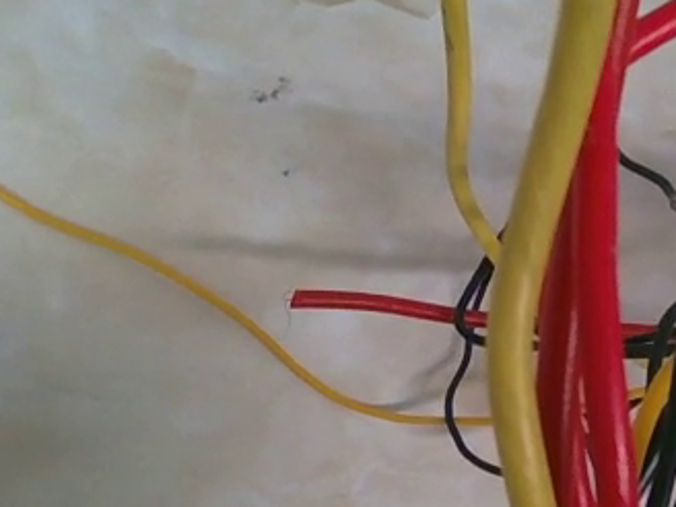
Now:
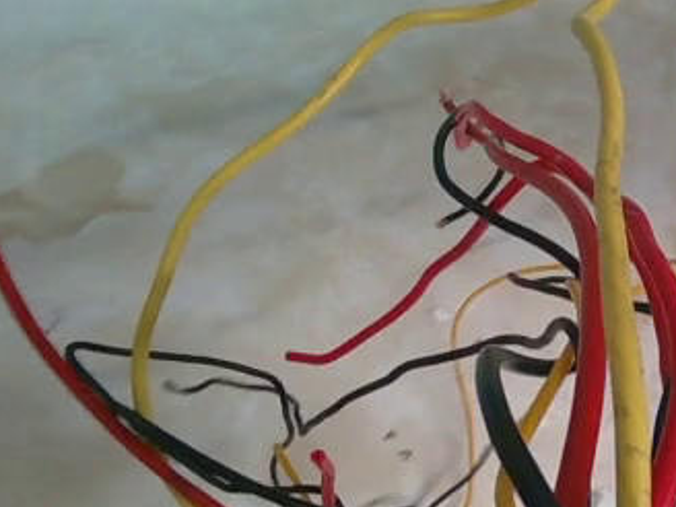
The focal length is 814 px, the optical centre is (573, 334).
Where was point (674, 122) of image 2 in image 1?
out of view
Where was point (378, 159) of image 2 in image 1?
[671, 72]
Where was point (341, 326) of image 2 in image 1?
hidden
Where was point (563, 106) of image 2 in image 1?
out of view
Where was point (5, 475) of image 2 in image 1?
[154, 240]
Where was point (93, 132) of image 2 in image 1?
out of view
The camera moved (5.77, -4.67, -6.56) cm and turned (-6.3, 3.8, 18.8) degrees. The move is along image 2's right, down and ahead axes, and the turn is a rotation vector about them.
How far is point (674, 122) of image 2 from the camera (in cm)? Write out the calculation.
Match in image 1: out of view, so can't triangulate
Depth ≈ 39.7 cm
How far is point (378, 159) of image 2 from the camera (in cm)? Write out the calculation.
Match in image 1: (671, 72)
Lens distortion: small
Corrected for the turn = (671, 72) rotated by (6.3, -3.8, -18.8) degrees = (512, -38)
Disparity in y = -38 − 159 = -197 px
Pixels from centre = -38 − 334 = -372 px
Depth = (focal length × move down − pixels from centre × move ahead) / disparity = (814 × (-4.67) − (-372) × (-6.56)) / (-197) = (-3801.38 − 2440.32) / (-197) = -6241.7 / (-197) = 31.7 cm
